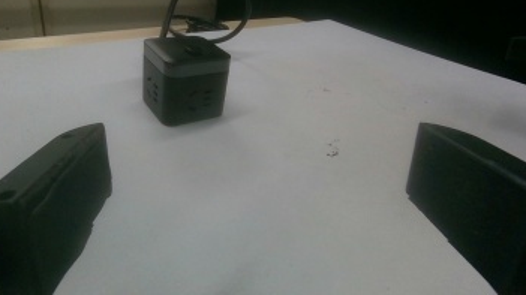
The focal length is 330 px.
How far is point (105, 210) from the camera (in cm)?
18.7
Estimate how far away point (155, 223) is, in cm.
18.4
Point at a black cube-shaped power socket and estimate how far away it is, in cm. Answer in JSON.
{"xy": [186, 63], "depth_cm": 24.9}
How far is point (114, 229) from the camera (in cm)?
17.7
